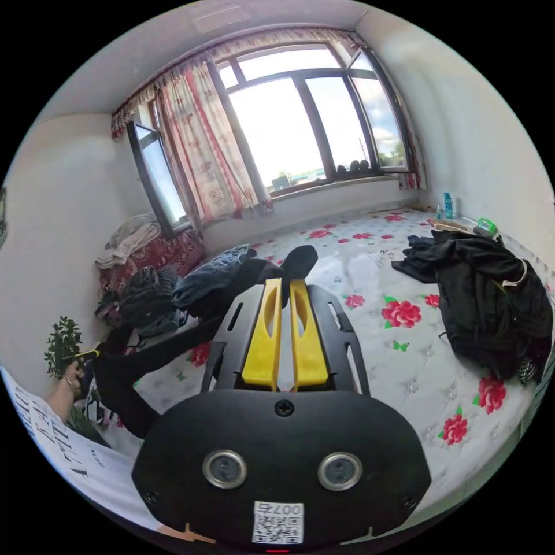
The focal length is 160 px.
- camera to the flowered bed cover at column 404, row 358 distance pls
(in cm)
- Around 39.1 centimetres.
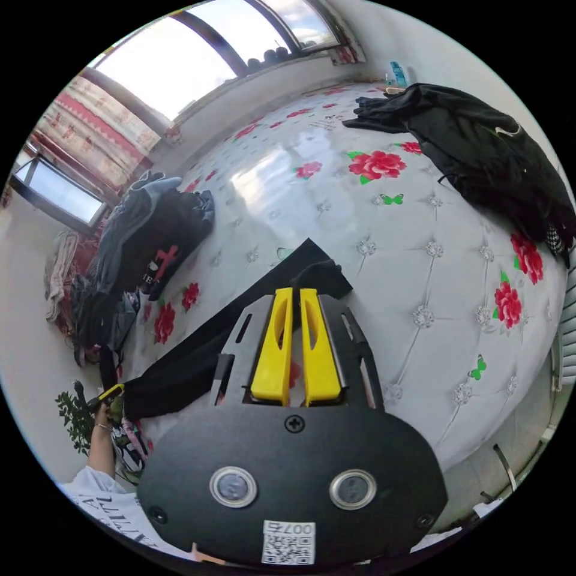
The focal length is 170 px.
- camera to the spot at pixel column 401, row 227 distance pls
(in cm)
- Around 28.2 centimetres.
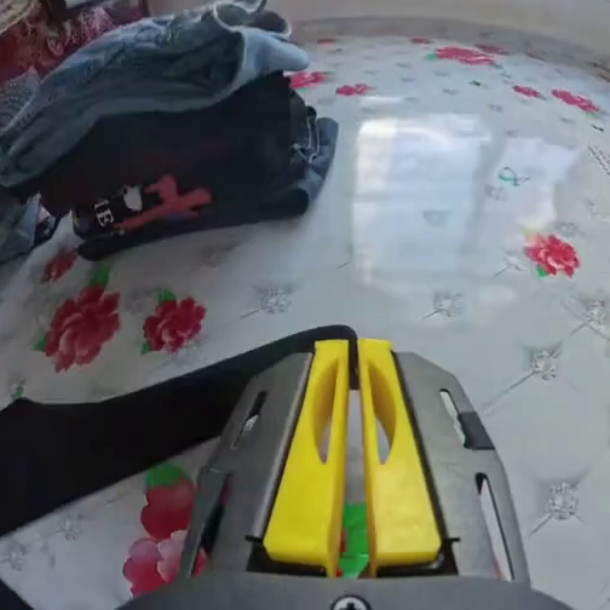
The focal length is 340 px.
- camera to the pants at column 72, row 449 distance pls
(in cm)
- Around 35.6 centimetres.
